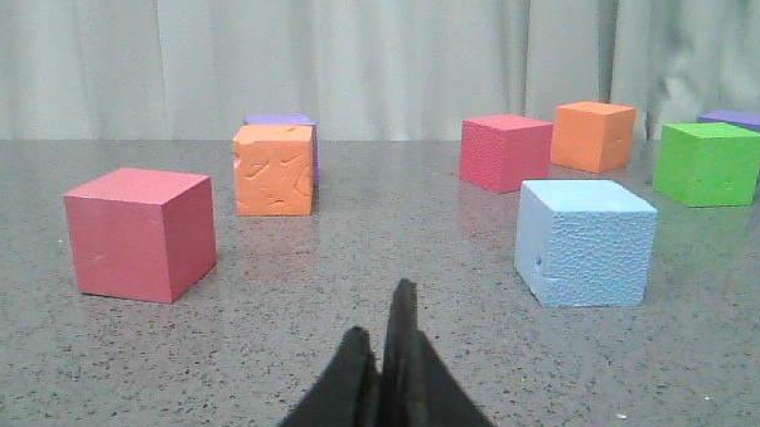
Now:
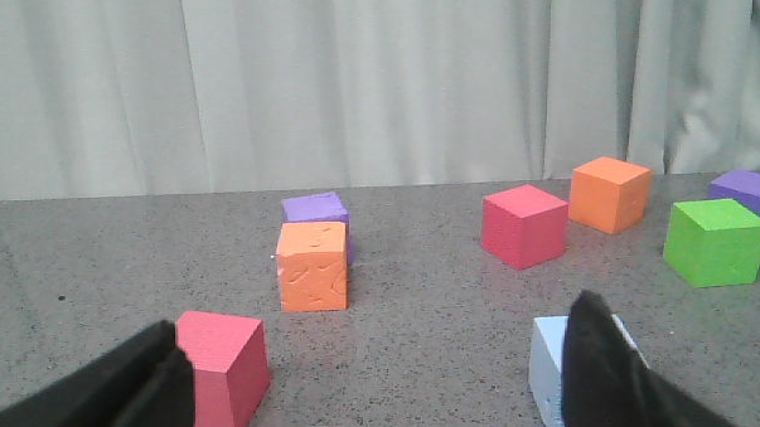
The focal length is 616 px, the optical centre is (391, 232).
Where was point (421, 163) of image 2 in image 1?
[396, 117]
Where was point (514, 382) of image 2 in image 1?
[499, 265]
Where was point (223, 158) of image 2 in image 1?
[185, 101]
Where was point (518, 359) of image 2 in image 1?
[502, 250]
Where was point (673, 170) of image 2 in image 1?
[655, 136]
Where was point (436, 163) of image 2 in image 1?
[412, 117]
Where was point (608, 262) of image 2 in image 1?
hidden
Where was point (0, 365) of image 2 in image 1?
out of view
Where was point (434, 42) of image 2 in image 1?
out of view
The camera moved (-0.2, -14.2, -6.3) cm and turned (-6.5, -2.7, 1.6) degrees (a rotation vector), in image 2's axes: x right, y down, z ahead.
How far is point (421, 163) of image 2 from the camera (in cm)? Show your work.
Same point in image 1: (396, 117)
Lens distortion: small
With the camera's turn undone = (396, 117) rotated by (6.5, 2.7, -1.6) degrees = (421, 42)
Disparity in y = 42 - 163 = -121 px
Pixels from centre = 42 - 232 = -190 px
Depth = (focal length * move down - pixels from centre * move ahead) / disparity = (616 * (-14.2) - (-190) * (-6.3)) / (-121) = (-8747.2 - 1197) / (-121) = -9944.2 / (-121) = 82.2 cm
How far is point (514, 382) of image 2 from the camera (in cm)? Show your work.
Same point in image 1: (499, 265)
Lens distortion: small
With the camera's turn undone = (499, 265) rotated by (6.5, 2.7, -1.6) degrees = (529, 192)
Disparity in y = 192 - 382 = -190 px
Pixels from centre = 192 - 232 = -40 px
Depth = (focal length * move down - pixels from centre * move ahead) / disparity = (616 * (-14.2) - (-40) * (-6.3)) / (-190) = (-8747.2 - 252) / (-190) = -8999.2 / (-190) = 47.4 cm
